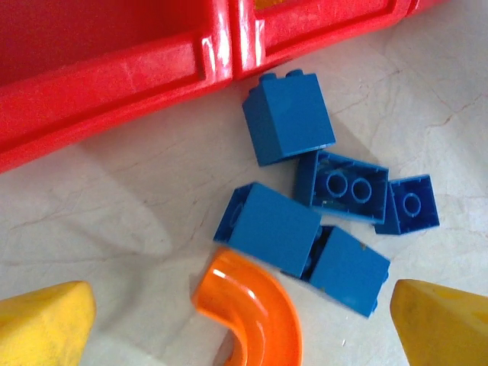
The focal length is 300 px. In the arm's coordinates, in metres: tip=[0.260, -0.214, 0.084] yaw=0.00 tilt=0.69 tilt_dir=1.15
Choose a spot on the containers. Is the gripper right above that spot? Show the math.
Containers: pixel (115, 76)
Going straight down, the gripper lands at: (203, 274)
Offset right in the image ≈ -0.043 m
Offset up in the image ≈ 0.079 m
Image right, in the arm's axes = (cos(yaw), sin(yaw)) = (cos(0.00), sin(0.00)) = (1.000, 0.000)
Image up, in the arm's axes = (-sin(yaw), cos(yaw)) = (0.000, 1.000)
Move = offset right * image right + offset up * image up = -0.043 * (1.000, 0.000) + 0.079 * (0.000, 1.000) = (-0.043, 0.079) m
Target = tip + move = (0.260, -0.214) + (-0.043, 0.079) = (0.217, -0.135) m
Length of the move = sqrt((-0.043)^2 + 0.079^2) = 0.090 m
Lined up (within 0.02 m)? 0.090 >= 0.02, so no
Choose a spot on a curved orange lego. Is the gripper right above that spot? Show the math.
Curved orange lego: pixel (255, 313)
Going straight down, the gripper lands at: (203, 274)
Offset right in the image ≈ 0.024 m
Offset up in the image ≈ -0.019 m
Image right, in the arm's axes = (cos(yaw), sin(yaw)) = (cos(0.00), sin(0.00)) = (1.000, 0.000)
Image up, in the arm's axes = (-sin(yaw), cos(yaw)) = (0.000, 1.000)
Move = offset right * image right + offset up * image up = 0.024 * (1.000, 0.000) + (-0.019) * (0.000, 1.000) = (0.024, -0.019) m
Target = tip + move = (0.260, -0.214) + (0.024, -0.019) = (0.284, -0.233) m
Length of the move = sqrt(0.024^2 + (-0.019)^2) = 0.031 m
Lined up (within 0.02 m)? 0.031 >= 0.02, so no
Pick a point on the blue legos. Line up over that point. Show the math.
Blue legos: pixel (339, 187)
Going straight down, the gripper lands at: (203, 274)
Offset right in the image ≈ 0.072 m
Offset up in the image ≈ 0.044 m
Image right, in the arm's axes = (cos(yaw), sin(yaw)) = (cos(0.00), sin(0.00)) = (1.000, 0.000)
Image up, in the arm's axes = (-sin(yaw), cos(yaw)) = (0.000, 1.000)
Move = offset right * image right + offset up * image up = 0.072 * (1.000, 0.000) + 0.044 * (0.000, 1.000) = (0.072, 0.044) m
Target = tip + move = (0.260, -0.214) + (0.072, 0.044) = (0.332, -0.170) m
Length of the move = sqrt(0.072^2 + 0.044^2) = 0.084 m
Lined up before the move (within 0.02 m)? 0.084 >= 0.02, so no
